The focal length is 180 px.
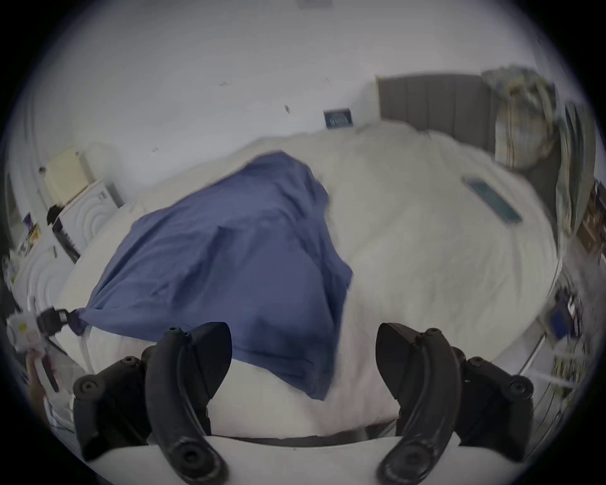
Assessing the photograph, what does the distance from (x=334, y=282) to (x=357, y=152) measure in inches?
16.91

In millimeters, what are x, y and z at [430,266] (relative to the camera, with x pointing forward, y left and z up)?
(179, -152, -29)

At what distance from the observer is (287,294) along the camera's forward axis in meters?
0.180

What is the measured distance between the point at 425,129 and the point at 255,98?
36.81 inches

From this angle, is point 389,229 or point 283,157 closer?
point 389,229

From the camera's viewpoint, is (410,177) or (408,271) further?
(410,177)

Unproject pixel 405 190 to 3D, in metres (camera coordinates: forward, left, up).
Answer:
(0.293, -0.192, 0.097)

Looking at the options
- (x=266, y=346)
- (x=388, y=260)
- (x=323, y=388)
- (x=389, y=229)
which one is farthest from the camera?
(x=389, y=229)

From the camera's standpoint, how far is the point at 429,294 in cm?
15.7

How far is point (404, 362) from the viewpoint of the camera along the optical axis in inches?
2.71

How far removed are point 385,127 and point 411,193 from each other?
25.43 inches

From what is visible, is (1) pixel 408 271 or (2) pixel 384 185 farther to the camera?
(2) pixel 384 185

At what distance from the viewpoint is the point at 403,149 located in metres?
0.444

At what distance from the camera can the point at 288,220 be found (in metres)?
0.265

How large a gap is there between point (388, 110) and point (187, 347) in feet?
3.861

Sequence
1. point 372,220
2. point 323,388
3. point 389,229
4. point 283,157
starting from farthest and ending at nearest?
point 283,157 → point 372,220 → point 389,229 → point 323,388

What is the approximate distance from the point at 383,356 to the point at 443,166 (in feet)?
1.578

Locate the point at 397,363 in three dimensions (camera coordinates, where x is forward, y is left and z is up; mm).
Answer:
(74, -52, -66)

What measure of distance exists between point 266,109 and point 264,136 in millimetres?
182

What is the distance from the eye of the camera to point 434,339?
6.3cm

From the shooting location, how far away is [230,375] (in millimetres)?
142

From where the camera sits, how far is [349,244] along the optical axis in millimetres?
228

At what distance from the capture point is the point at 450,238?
19.9cm
